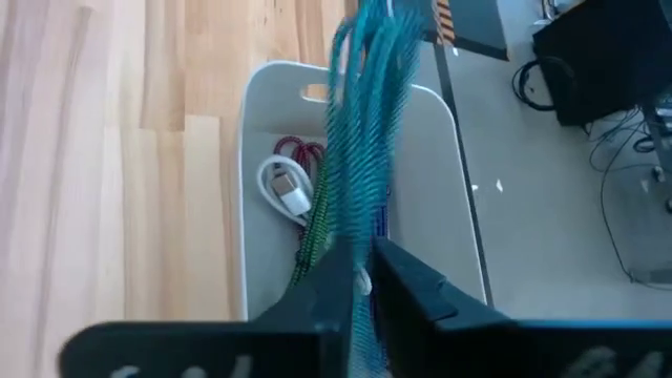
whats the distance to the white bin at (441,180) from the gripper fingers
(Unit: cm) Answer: 13.7cm
